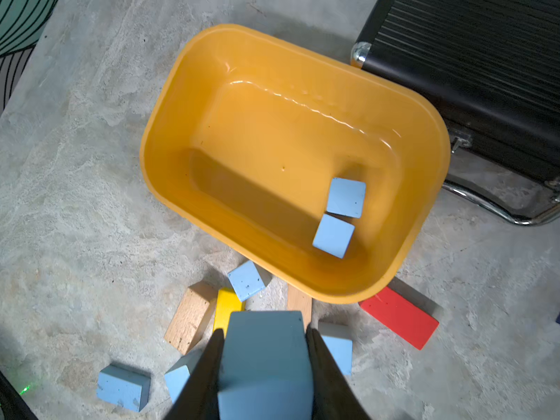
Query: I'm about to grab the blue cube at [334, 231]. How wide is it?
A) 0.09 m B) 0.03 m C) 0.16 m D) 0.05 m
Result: B) 0.03 m
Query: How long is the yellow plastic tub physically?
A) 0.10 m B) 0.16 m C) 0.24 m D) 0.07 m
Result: C) 0.24 m
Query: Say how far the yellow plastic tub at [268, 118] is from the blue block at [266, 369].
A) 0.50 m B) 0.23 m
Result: B) 0.23 m
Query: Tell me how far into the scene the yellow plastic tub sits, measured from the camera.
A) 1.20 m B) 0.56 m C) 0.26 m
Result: C) 0.26 m
